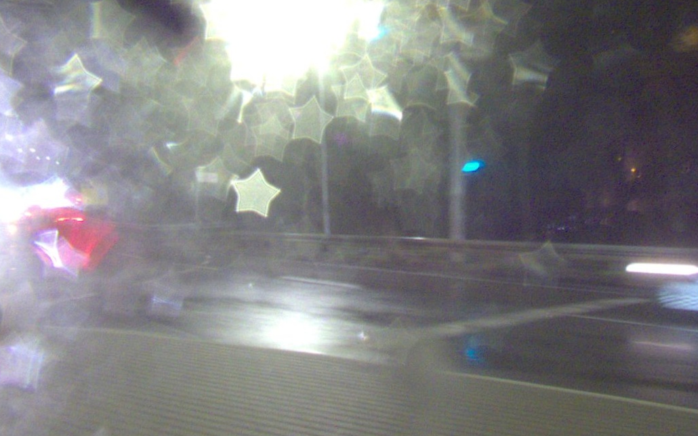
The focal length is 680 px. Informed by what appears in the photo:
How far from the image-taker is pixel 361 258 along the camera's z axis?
1922 cm

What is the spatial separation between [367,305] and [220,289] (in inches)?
142

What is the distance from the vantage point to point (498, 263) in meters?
15.4

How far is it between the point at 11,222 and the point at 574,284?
180 ft

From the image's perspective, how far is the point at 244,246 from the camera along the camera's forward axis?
26198 millimetres

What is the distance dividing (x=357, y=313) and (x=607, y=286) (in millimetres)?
5773

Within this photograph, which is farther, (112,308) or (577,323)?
(112,308)

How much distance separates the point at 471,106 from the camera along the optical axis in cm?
1684

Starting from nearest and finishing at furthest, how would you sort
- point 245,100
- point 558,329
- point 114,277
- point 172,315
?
point 558,329 < point 172,315 < point 114,277 < point 245,100

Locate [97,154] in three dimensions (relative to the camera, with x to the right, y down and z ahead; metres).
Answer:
(-19.58, -4.83, 51.41)

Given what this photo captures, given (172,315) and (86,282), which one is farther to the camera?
(86,282)

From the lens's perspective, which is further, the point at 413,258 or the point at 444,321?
the point at 413,258

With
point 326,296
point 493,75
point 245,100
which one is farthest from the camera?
point 245,100

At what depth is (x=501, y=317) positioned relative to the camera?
30.1 feet

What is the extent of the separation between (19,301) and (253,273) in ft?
18.9

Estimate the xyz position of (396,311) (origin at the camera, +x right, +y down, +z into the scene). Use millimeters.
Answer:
(675, 1334, 9948)

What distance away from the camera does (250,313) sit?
9610mm

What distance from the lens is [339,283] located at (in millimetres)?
13799

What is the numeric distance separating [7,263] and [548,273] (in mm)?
15635

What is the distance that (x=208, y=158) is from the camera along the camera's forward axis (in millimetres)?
38939

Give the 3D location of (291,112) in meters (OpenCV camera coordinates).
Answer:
(-2.64, -4.73, 30.86)

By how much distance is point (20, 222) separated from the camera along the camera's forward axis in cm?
5705

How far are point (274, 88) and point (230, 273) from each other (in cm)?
2880
